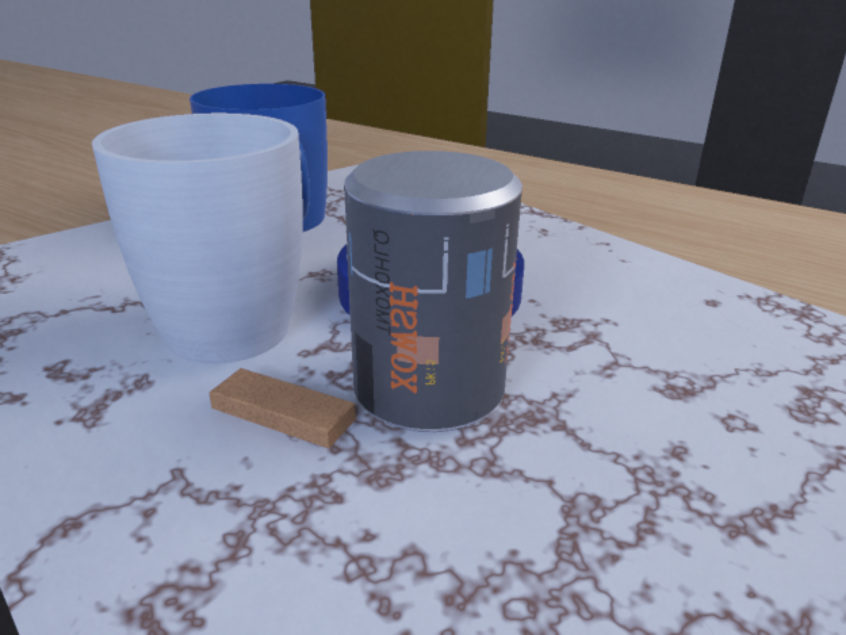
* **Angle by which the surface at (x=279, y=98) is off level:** 90 degrees
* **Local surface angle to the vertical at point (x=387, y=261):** 0 degrees
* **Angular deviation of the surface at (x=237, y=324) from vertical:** 13 degrees
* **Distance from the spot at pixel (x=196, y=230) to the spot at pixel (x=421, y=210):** 11.2cm
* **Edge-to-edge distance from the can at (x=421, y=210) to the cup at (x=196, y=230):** 4.1cm
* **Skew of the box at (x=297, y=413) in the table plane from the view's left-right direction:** 26 degrees
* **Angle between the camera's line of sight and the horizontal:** 29 degrees
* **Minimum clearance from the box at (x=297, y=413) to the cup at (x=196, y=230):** 1.8cm
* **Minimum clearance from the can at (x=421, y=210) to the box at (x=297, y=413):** 0.5cm
